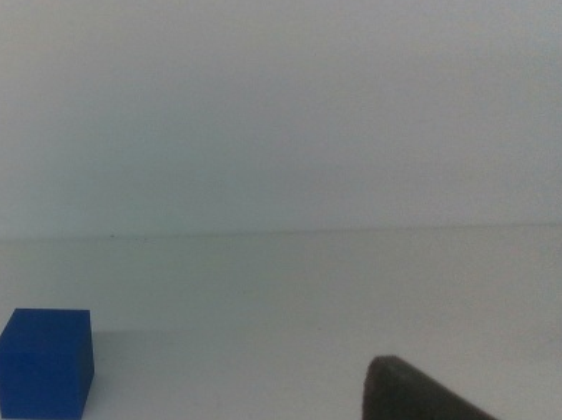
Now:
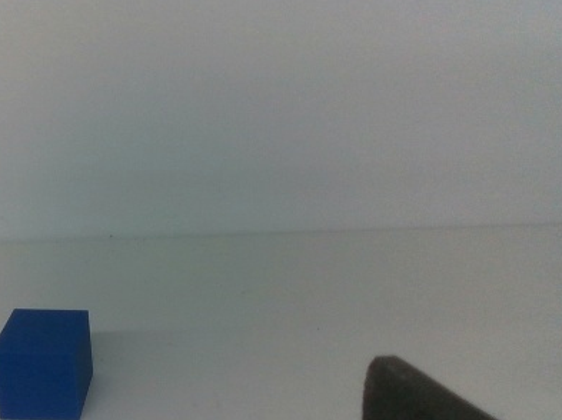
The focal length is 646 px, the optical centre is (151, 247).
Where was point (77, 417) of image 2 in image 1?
[79, 417]
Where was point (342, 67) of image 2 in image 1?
[344, 66]
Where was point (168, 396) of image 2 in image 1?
[169, 395]
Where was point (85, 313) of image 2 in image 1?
[86, 313]
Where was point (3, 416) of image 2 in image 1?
[5, 415]
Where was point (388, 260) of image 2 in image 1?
[390, 259]
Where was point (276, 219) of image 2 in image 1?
[278, 218]
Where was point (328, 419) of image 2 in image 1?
[330, 418]
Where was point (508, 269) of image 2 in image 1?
[511, 267]
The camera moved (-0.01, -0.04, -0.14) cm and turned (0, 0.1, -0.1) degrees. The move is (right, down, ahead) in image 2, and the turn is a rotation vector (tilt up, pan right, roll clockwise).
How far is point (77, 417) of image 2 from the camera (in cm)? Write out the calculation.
In image 1: (79, 417)
Lens distortion: small
Corrected for the turn = (79, 417) rotated by (0, -0.1, 0.1) degrees = (78, 417)
Parallax in x = 78 - 77 = 1 px, too small to triangulate
Estimated depth: about 40.6 cm
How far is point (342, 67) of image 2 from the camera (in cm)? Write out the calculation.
In image 1: (344, 66)
Lens distortion: small
Corrected for the turn = (344, 66) rotated by (0, -0.1, 0.1) degrees = (343, 66)
Parallax in x = 343 - 342 = 1 px, too small to triangulate
Estimated depth: about 57.2 cm
